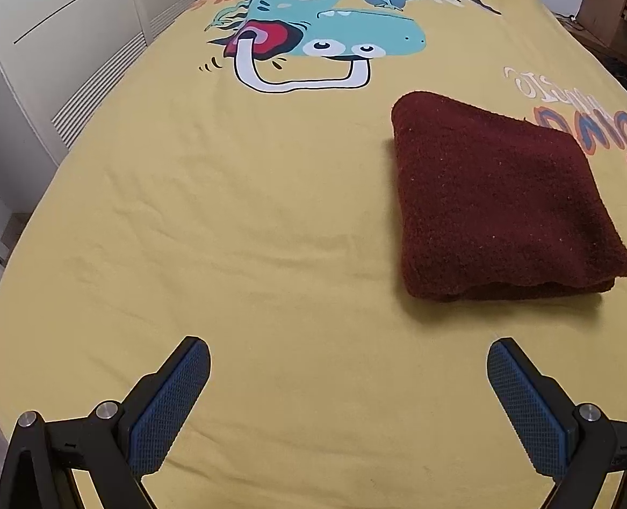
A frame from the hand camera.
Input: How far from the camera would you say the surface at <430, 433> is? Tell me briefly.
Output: Roughly 243 mm.
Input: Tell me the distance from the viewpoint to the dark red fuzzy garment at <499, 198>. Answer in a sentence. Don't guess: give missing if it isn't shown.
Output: The camera is 275 mm from the dark red fuzzy garment at <499, 198>.
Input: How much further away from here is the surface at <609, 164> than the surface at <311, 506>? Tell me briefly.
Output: 148 mm behind.
